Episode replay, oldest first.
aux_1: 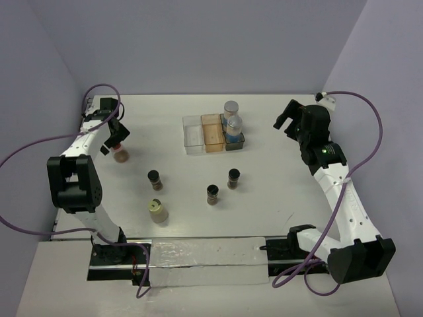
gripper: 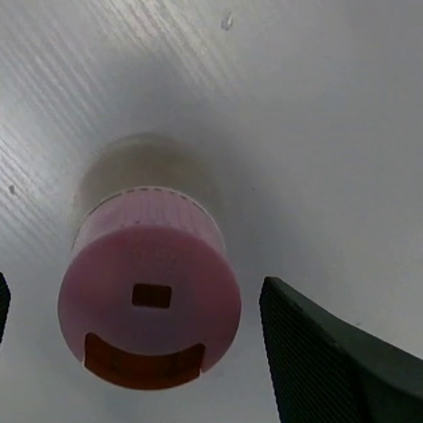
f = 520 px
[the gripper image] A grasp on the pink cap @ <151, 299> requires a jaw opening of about 43 mm.
